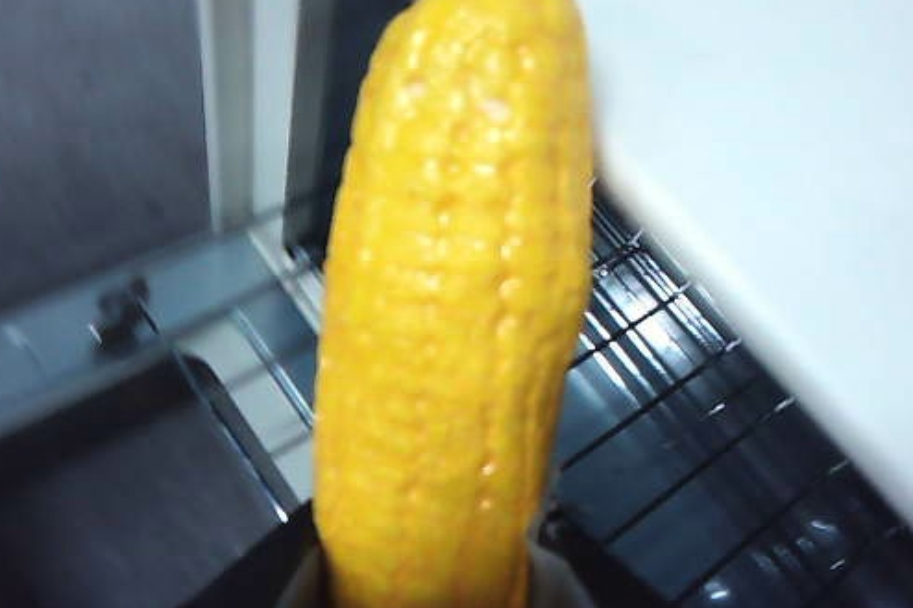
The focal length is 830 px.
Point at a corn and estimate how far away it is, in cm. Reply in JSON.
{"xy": [453, 326], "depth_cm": 9.9}
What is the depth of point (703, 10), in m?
0.135
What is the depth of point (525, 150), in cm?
9.6
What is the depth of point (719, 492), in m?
0.315
